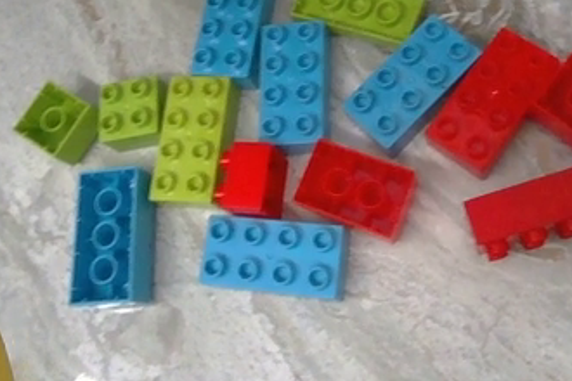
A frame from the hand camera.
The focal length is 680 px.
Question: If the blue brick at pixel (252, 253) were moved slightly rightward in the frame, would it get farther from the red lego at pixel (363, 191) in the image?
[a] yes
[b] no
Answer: [b] no

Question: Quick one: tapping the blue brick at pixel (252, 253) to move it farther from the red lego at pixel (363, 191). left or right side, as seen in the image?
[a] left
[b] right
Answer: [b] right

